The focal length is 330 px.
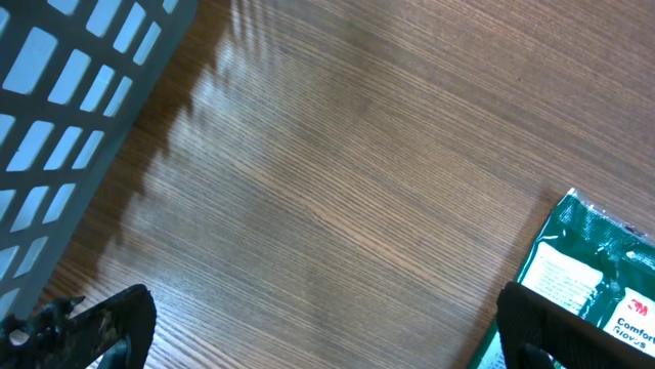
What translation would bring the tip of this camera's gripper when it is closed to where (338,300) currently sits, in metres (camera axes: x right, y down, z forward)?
(0.009, 0.055, 0.161)

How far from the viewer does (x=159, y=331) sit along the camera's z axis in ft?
0.84

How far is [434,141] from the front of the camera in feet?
0.84

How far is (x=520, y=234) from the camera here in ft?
0.85

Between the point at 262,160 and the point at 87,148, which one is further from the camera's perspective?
the point at 262,160

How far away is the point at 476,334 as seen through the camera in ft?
0.84

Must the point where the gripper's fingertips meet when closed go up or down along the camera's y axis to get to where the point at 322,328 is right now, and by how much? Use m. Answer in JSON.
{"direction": "down", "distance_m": 0.077}

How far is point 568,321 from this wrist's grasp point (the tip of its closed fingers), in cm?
5.9

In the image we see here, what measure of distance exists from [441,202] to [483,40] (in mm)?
131

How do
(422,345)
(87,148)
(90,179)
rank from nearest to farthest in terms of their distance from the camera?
(87,148)
(90,179)
(422,345)

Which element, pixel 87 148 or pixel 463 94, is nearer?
pixel 87 148

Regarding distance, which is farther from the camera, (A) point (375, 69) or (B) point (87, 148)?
(A) point (375, 69)

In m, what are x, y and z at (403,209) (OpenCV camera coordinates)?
(0.058, 0.018, 0.257)

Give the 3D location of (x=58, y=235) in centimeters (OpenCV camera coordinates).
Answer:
(-19.2, 3.5, 23.4)

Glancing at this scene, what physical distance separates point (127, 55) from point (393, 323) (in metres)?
0.26

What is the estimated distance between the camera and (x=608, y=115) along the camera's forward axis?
25.9cm

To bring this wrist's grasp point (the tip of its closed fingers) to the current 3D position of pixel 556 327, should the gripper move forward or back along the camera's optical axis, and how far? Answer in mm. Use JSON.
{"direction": "back", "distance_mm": 25}

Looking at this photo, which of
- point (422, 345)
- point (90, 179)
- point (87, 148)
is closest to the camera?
point (87, 148)

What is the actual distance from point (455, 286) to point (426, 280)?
2.4 cm

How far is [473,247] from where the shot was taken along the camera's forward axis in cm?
25.7

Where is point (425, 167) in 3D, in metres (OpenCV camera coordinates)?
(0.075, -0.014, 0.257)

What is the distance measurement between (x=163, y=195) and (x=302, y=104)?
12.8 cm

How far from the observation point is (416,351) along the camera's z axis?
25.7 centimetres

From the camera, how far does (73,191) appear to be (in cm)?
22.0

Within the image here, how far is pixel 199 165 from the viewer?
255 millimetres

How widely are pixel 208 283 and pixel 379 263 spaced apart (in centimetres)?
13.3

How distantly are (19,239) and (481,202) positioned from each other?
1.004ft
